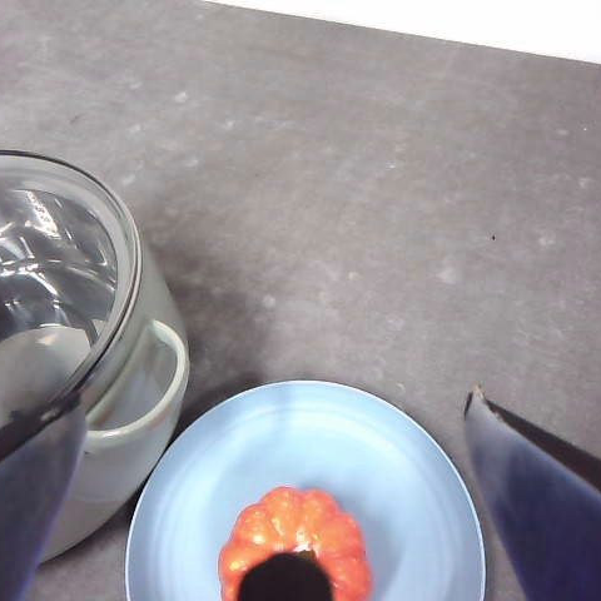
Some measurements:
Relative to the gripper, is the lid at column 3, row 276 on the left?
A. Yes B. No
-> A
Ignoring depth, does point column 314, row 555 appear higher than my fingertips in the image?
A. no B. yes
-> A
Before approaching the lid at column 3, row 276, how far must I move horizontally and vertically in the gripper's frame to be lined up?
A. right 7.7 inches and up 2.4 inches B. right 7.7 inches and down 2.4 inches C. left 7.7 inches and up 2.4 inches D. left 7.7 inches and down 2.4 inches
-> D
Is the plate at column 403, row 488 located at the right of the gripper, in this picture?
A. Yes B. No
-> A
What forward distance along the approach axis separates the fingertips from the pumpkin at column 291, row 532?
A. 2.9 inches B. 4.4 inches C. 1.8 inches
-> B
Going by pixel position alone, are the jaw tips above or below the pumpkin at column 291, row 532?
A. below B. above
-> B
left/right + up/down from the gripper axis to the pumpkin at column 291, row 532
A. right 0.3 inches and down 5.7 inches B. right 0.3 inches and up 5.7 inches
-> A
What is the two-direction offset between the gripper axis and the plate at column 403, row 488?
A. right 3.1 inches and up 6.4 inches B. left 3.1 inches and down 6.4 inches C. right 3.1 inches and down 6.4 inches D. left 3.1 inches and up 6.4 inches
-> C
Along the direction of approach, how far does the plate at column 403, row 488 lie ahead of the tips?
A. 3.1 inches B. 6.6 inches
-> B
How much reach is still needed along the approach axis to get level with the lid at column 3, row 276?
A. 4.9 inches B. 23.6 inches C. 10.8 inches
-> C
